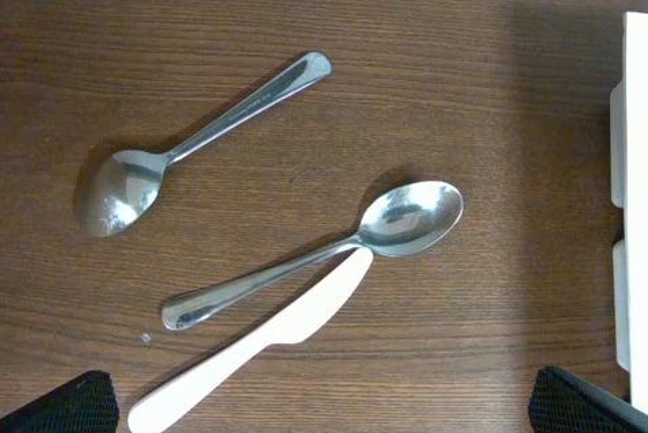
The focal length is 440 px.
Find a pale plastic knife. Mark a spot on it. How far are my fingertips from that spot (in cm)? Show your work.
Where the fingertips would meet: at (322, 393), depth ≈ 9.5 cm
Pale plastic knife: at (160, 407), depth ≈ 26.3 cm
Forward = object depth - fingertip depth = 26.3 - 9.5 = 16.8 cm
Right of the fingertips ≈ -9.9 cm
Down from the fingertips ≈ 6.8 cm
Straight-line distance = sqrt(forward^2 + right^2 + down^2) = sqrt(16.8^2 + (-9.9)^2 + 6.8^2) = 20.7 cm
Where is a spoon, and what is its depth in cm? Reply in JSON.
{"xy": [115, 196], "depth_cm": 26.8}
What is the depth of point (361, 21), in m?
0.30
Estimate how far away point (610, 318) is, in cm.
28.2
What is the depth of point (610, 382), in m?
0.28
